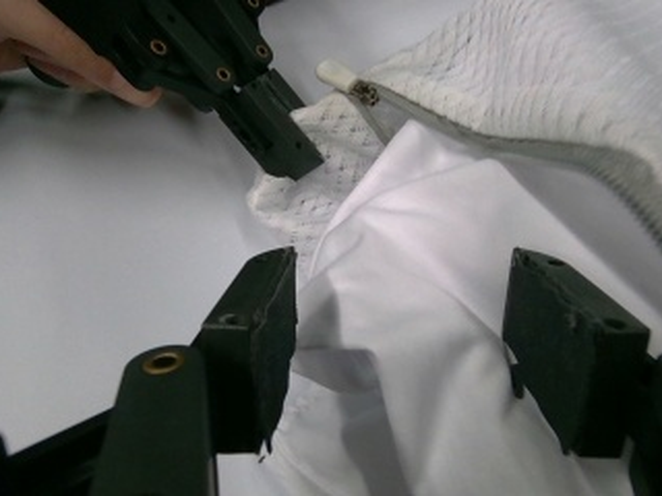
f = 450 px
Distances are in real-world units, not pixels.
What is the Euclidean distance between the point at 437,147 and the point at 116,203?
around 14 cm
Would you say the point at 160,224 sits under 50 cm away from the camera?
yep
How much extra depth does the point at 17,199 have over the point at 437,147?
around 6 cm
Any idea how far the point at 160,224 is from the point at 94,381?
around 7 cm
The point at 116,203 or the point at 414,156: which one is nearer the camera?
the point at 414,156
